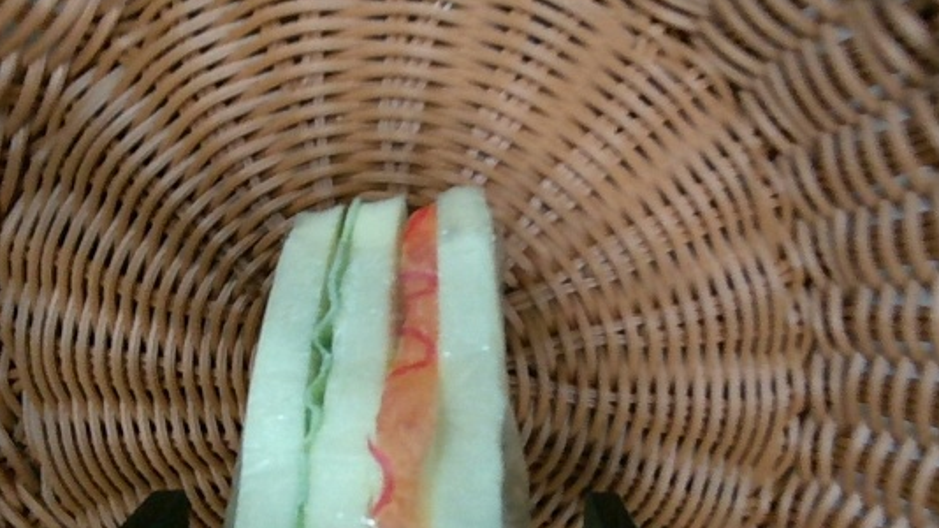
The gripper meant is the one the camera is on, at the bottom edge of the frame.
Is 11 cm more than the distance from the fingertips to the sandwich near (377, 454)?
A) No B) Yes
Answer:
B
